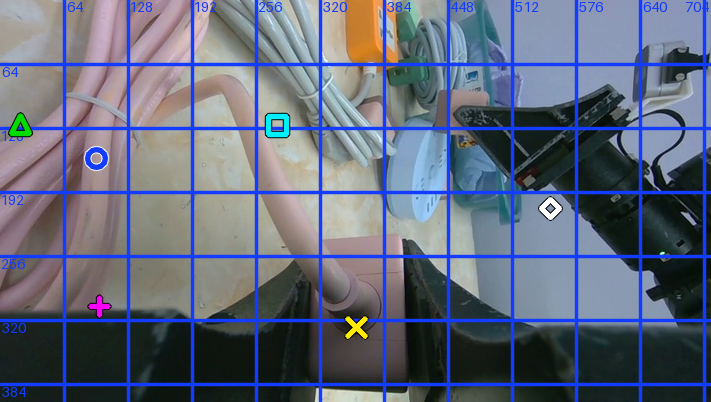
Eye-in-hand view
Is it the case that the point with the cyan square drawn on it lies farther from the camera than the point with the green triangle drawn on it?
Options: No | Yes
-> Yes
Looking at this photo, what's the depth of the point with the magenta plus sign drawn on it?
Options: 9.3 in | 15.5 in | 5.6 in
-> 5.6 in
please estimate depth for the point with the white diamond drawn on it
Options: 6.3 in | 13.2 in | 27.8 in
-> 27.8 in
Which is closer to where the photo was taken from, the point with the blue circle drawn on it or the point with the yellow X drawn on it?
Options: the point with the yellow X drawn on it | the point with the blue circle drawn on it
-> the point with the yellow X drawn on it
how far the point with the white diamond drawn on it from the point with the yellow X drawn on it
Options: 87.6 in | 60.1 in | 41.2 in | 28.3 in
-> 28.3 in
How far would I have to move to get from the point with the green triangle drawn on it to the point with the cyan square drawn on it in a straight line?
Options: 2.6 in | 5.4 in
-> 5.4 in
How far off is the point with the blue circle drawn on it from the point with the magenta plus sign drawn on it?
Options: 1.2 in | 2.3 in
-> 2.3 in
